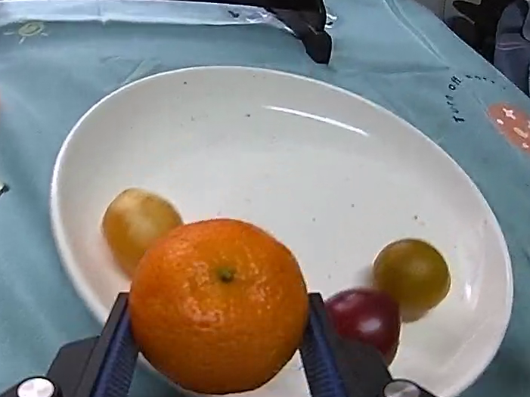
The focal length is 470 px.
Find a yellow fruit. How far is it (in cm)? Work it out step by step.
Location: (138, 221)
Endpoints: (110, 251), (160, 197)
Size in pixels = √((160 - 110)² + (251 - 197)²) = 74 px
Real size ≈ 3.3 cm
Distance from the camera = focal length × real size / size in pixels = 470 × 3.3 / 74 = 21.0 cm
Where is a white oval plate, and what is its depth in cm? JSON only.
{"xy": [263, 137], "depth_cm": 32.2}
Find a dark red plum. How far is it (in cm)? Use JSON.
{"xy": [365, 320], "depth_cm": 17.5}
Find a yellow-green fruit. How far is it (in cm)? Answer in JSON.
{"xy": [412, 274], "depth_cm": 20.6}
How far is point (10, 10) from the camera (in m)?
0.42
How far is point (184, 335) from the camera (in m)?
0.10
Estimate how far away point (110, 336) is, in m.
0.10
